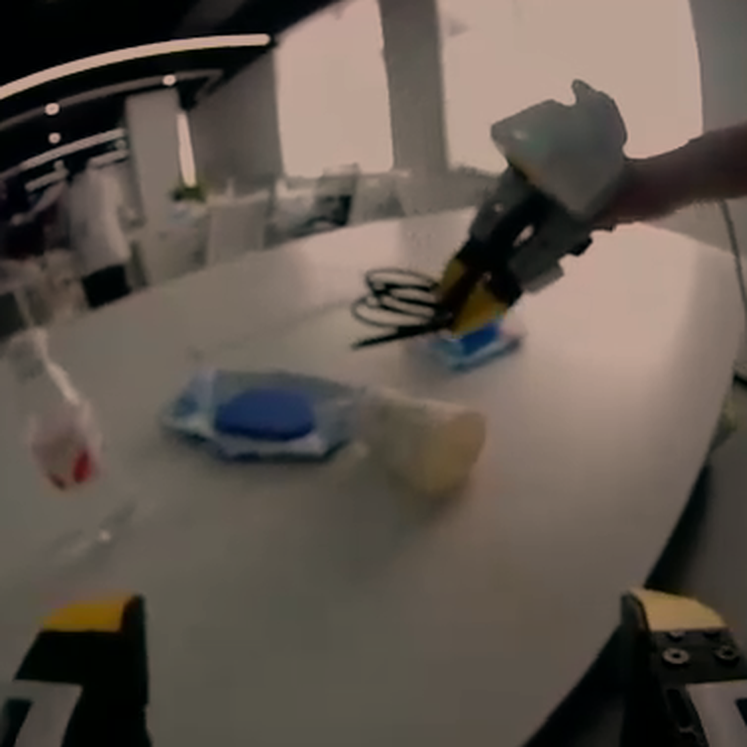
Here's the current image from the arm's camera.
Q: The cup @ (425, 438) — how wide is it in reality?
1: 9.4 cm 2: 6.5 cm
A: 2
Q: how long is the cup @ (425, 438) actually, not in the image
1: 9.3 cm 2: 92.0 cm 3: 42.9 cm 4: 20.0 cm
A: 1
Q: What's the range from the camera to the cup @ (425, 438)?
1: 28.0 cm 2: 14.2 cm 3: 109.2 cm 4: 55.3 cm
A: 1
